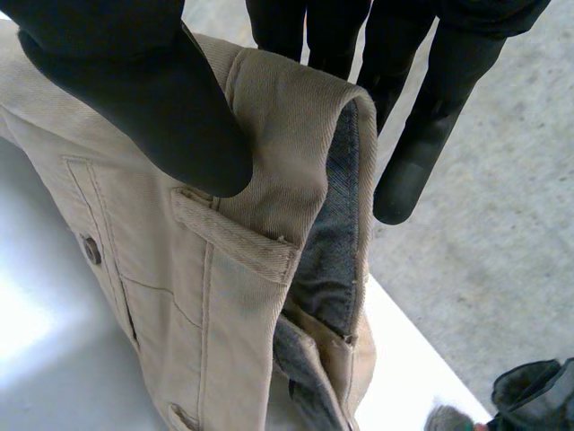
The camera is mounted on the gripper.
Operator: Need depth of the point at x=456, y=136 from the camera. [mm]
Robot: about 646 millimeters
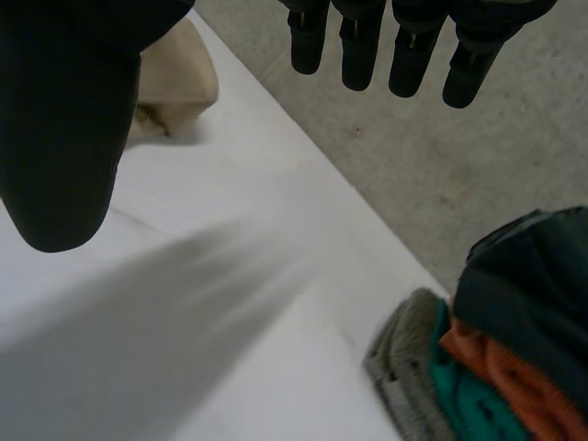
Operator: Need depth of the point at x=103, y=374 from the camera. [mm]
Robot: about 170 millimeters
